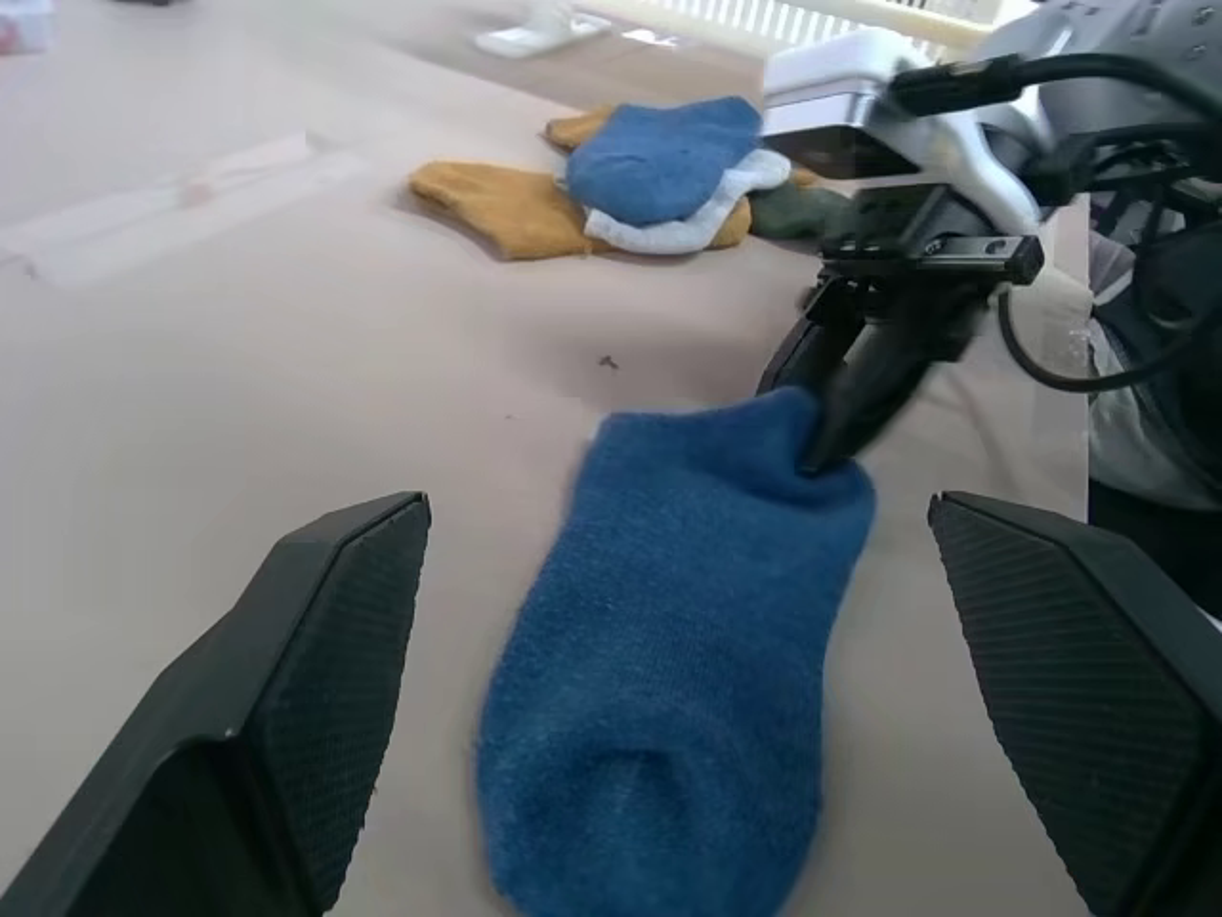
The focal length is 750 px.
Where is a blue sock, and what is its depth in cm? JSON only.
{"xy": [646, 768], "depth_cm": 15.2}
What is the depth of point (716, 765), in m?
0.15
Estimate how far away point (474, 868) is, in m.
0.14
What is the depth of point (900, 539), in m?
0.23
